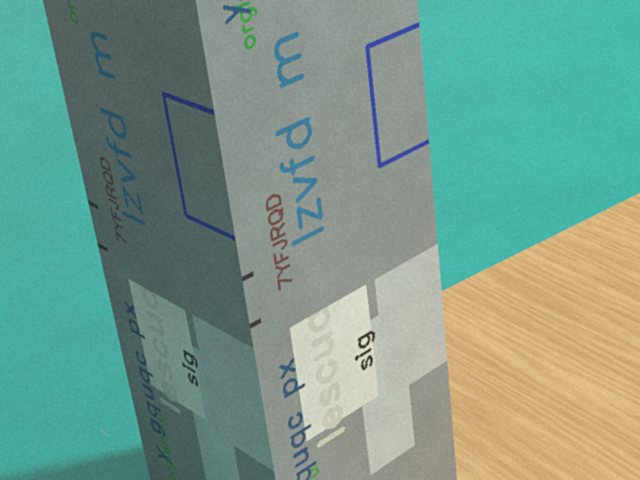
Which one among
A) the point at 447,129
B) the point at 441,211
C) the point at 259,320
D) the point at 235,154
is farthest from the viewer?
the point at 447,129

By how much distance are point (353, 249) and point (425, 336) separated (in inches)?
1.85

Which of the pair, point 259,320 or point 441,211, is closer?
point 259,320

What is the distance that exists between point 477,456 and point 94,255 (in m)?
0.234

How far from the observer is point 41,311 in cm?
56.0

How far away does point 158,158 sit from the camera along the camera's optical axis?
1.114 ft

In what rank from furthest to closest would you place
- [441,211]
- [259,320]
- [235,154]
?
1. [441,211]
2. [259,320]
3. [235,154]

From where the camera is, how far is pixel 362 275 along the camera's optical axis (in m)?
0.362

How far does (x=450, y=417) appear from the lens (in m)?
0.409

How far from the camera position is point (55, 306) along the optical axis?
562mm

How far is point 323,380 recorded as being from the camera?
0.364 metres

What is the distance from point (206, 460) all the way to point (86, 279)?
0.679 feet

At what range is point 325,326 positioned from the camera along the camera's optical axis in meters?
0.358

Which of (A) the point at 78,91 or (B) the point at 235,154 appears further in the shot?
(A) the point at 78,91

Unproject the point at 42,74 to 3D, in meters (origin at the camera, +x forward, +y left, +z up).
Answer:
(0.823, 0.175, 0.104)

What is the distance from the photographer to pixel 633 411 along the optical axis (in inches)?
17.75

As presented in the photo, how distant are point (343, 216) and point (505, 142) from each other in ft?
1.052

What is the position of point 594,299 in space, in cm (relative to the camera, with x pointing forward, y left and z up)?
(51.7, -10.9, -2.4)

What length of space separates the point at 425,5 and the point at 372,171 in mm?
523

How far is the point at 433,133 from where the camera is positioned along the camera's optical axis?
0.675 metres

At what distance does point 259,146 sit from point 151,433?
131 millimetres

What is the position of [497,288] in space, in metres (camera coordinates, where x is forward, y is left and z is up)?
(0.532, -0.072, -0.020)
